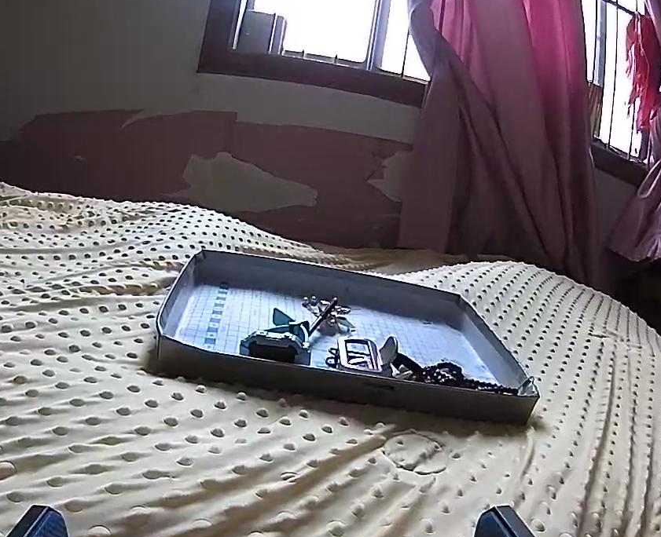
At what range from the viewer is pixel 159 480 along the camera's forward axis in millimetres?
216

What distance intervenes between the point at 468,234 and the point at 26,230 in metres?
1.13

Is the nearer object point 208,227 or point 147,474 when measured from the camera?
point 147,474

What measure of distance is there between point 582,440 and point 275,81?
1206mm

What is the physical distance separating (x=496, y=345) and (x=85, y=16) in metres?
1.43

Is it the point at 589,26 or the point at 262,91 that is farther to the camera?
the point at 589,26

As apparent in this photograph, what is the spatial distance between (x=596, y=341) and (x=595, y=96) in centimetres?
118.9

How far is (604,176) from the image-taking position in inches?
55.07

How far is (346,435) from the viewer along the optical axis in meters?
0.33

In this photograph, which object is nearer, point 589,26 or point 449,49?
point 449,49

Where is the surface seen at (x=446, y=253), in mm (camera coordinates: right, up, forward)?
(323, 48, 1323)

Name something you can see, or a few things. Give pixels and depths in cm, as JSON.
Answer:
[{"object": "pale yellow dotted bedspread", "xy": [107, 441], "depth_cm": 23.9}]

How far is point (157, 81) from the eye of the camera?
1.27 meters

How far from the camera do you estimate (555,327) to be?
643 mm

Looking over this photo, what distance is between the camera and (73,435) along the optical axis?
23.2 centimetres

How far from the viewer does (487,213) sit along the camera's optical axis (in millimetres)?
1349

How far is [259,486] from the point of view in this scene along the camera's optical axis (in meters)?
0.24

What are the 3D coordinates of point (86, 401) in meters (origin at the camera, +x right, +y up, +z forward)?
(-0.152, -0.079, 0.265)
